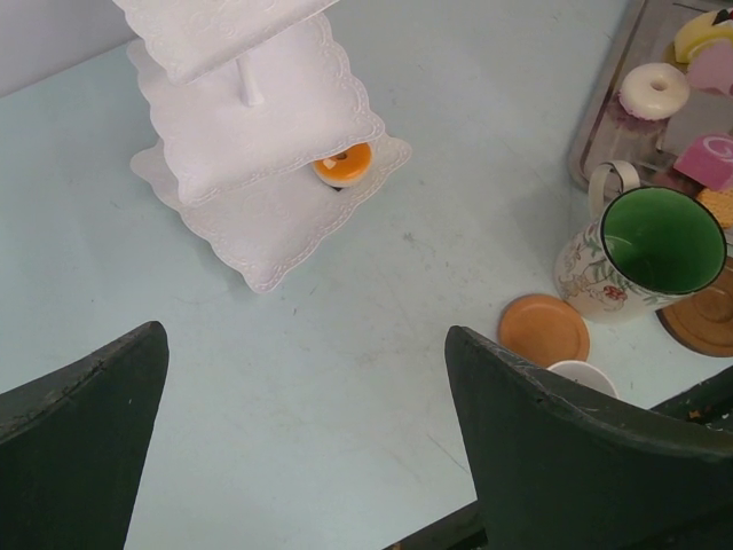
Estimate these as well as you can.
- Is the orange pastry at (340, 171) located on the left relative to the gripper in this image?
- Nope
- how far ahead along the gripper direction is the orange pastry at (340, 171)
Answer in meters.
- Something like 0.357 m.
